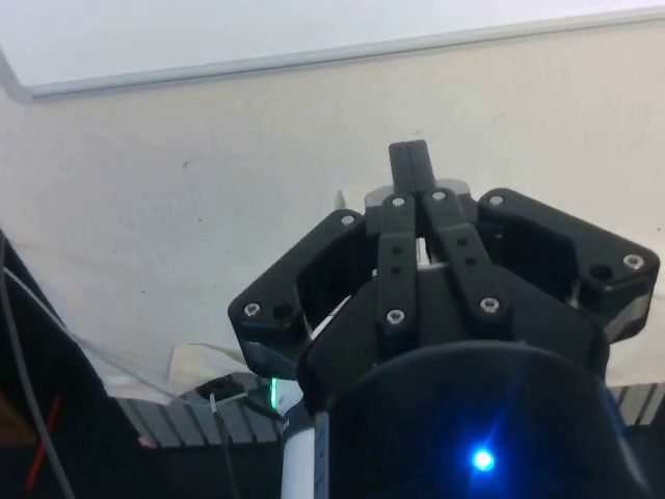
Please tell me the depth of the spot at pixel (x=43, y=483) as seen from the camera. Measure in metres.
Roughly 1.04 metres
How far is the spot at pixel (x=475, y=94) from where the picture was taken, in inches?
Roughly 22 inches
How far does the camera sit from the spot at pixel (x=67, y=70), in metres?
Roughly 0.54 metres
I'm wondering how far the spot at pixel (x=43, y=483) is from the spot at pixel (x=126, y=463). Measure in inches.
Roughly 5 inches
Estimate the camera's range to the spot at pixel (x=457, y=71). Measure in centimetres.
Roughly 54 centimetres
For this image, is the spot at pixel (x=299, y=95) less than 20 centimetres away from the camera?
No
